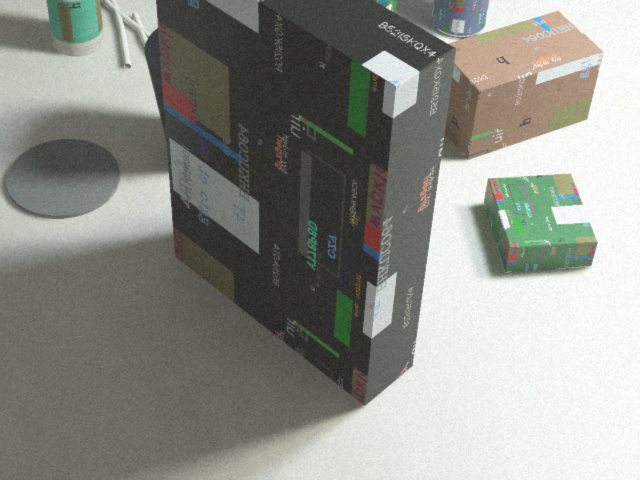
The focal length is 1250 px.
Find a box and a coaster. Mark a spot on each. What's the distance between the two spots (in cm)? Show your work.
Box: pixel (539, 222), depth ≈ 99.3 cm
Coaster: pixel (63, 178), depth ≈ 104.7 cm
Offset across the image ≈ 39.0 cm
Depth offset = 104.7 − 99.3 = 5.4 cm
Straight-line distance = √(offset across the image² + depth offset²) = √(39.0² + 5.4²) = 39.4 cm
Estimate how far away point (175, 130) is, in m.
0.889
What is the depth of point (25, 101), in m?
1.121
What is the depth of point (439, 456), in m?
0.870
